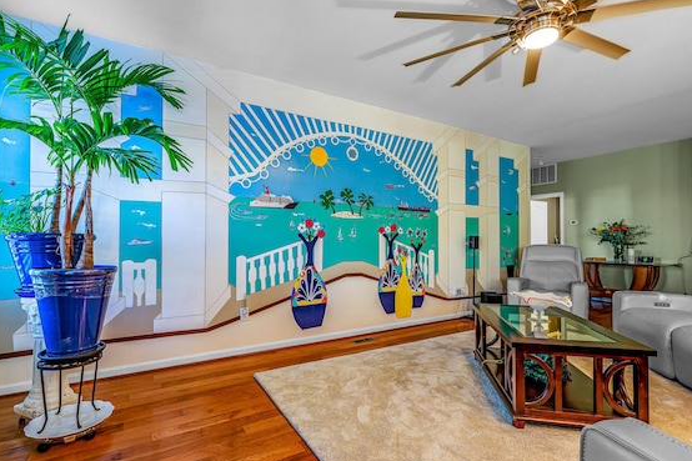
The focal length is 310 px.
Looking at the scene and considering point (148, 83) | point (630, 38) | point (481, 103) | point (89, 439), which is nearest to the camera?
point (89, 439)

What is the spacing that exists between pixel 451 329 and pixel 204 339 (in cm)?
280

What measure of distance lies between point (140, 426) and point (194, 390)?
454 mm

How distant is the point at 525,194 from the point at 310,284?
4.09 meters

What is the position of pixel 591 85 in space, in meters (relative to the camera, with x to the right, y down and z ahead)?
(2.52, -1.48, 3.34)

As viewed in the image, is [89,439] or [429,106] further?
[429,106]

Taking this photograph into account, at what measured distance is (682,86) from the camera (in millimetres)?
3383

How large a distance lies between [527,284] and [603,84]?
228 centimetres

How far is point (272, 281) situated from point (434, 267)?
7.33 feet

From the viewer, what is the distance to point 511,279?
3.93 m

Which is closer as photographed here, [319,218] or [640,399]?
[640,399]

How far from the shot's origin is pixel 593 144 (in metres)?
5.36

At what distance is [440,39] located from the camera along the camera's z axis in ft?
8.31

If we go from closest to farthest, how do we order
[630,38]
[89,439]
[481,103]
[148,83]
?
[89,439] → [148,83] → [630,38] → [481,103]

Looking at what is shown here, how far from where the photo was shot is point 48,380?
1.60m

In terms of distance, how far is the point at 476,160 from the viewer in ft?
15.5

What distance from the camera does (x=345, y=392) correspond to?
210cm

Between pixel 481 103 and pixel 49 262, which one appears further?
pixel 481 103

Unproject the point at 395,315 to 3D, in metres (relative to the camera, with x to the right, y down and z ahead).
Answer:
(0.61, 1.08, 3.84)

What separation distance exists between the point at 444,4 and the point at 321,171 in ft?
5.85

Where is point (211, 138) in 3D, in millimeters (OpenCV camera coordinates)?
(-1250, -845, 2812)

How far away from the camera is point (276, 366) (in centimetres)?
256

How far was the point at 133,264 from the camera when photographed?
2.43 metres
